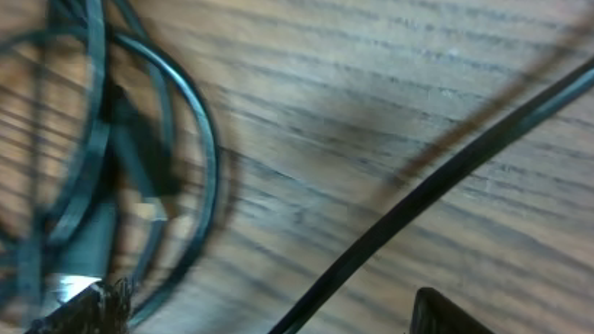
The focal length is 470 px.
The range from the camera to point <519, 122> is 133 mm.
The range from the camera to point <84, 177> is 141 mm.
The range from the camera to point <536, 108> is 132 mm.
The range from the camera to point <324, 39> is 138 mm.
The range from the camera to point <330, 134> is 139 mm.
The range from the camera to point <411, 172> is 137 mm.
